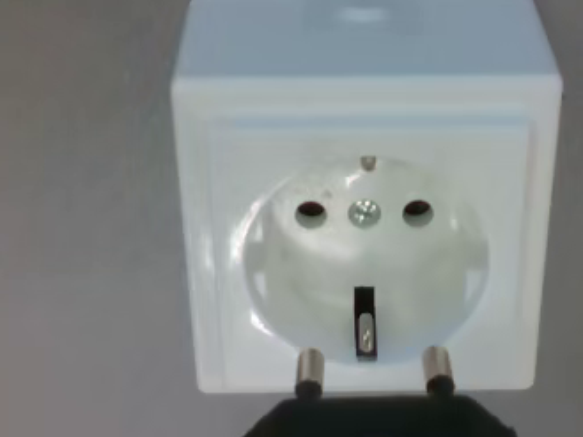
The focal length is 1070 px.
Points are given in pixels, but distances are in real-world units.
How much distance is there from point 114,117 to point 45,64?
0.02m

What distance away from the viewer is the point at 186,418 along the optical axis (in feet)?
0.84

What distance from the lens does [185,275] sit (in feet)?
0.78

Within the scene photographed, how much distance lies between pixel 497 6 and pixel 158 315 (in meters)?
0.10

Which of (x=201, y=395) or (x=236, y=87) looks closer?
(x=236, y=87)

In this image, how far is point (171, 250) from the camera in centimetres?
23.5

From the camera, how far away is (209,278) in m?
0.18

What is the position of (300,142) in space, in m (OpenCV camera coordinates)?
(0.001, -0.012, 0.166)

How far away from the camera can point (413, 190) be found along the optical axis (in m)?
0.19

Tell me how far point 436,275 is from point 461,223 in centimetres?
1.2

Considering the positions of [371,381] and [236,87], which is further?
[371,381]

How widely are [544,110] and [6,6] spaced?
0.11m

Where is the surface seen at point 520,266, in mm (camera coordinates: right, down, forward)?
(38, 8, 177)

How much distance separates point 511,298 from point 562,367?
2.98 inches

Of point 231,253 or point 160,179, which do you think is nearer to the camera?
point 231,253

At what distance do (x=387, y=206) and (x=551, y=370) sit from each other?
81 millimetres

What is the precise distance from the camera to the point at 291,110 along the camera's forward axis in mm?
164

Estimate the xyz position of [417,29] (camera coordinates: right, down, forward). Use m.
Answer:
(0.021, -0.032, 0.183)

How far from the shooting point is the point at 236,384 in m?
0.19

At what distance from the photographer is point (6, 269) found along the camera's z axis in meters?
0.24

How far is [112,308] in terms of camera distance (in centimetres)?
24.3

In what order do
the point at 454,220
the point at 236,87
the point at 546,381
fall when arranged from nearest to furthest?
the point at 236,87 → the point at 454,220 → the point at 546,381

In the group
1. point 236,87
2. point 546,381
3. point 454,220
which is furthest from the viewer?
point 546,381
